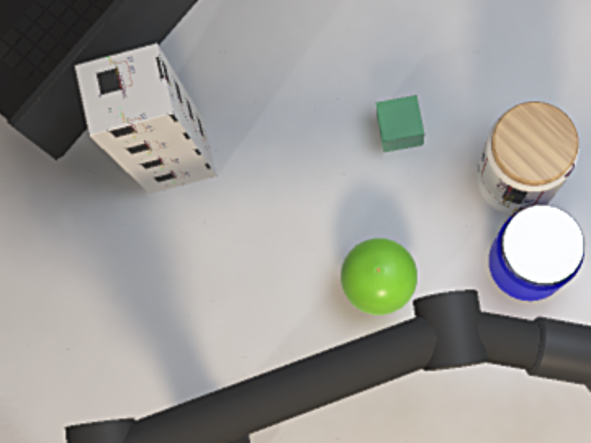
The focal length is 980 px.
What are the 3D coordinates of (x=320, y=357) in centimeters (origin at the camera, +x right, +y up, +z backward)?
(2.0, -11.0, -78.5)

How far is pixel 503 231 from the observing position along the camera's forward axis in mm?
926

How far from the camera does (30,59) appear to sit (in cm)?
109.0

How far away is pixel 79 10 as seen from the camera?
109.7 centimetres

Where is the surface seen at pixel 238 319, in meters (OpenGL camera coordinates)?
(-0.060, -0.103, -1.021)

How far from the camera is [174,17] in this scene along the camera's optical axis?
3.480ft

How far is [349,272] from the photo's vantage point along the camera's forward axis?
0.958m

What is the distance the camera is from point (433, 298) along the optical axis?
792 millimetres

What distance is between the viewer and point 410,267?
95.6cm

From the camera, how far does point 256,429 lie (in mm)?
773

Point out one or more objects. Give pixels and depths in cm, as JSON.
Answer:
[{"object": "block", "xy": [400, 123], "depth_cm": 100.4}, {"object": "box", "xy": [144, 118], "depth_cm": 84.4}]
